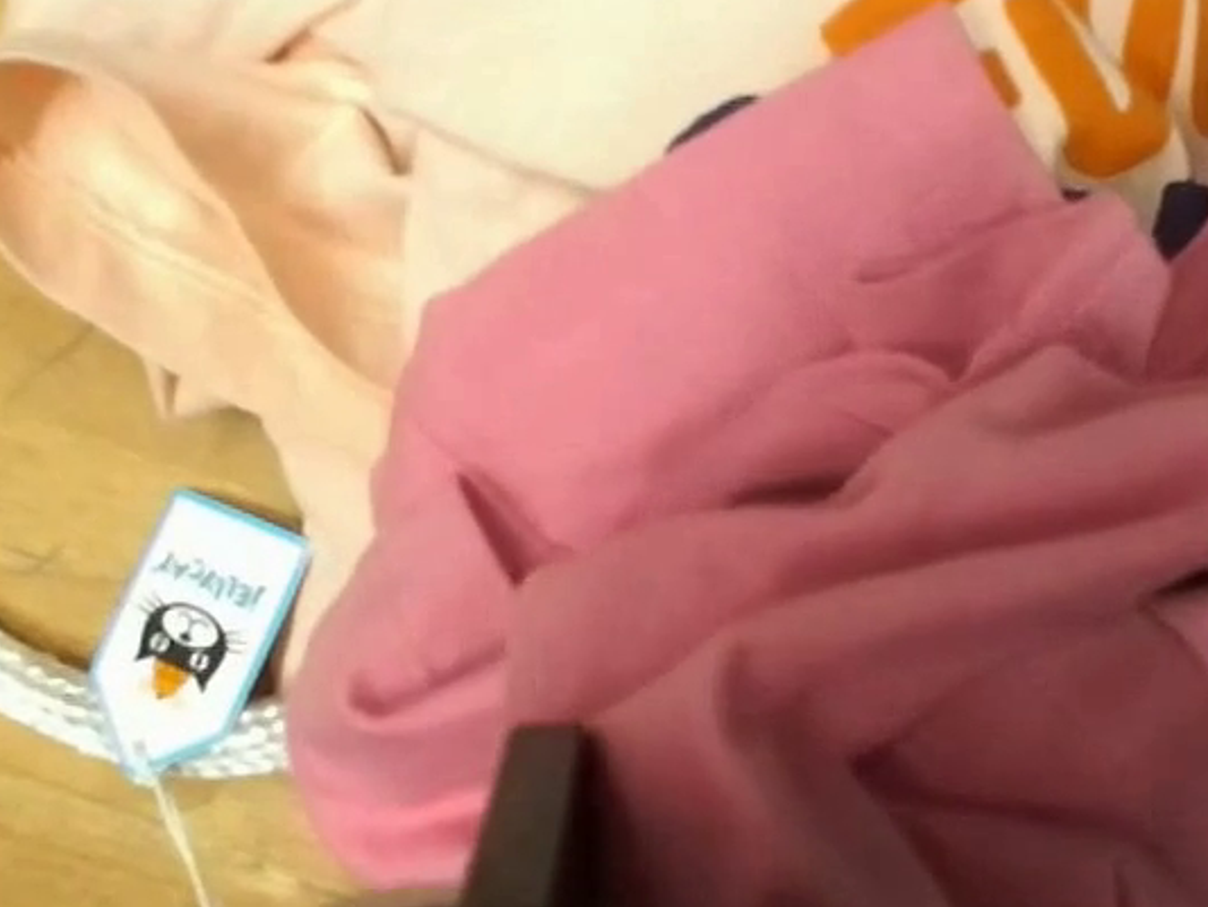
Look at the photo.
**Question:** Tell me the actual length of the tag. (Unit: centimetres) A rough figure will do. Tell me briefly.
**Answer:** About 5 cm.

**Question:** Width across the tag, please. (Unit: centimetres) A rough figure will do. Tell me briefly.
**Answer:** Around 3 cm across.

**Question:** Do you think the pink cloth @ <1014, 559> or the tag is closer to the camera? Answer in a sentence.
**Answer:** That would be the pink cloth.

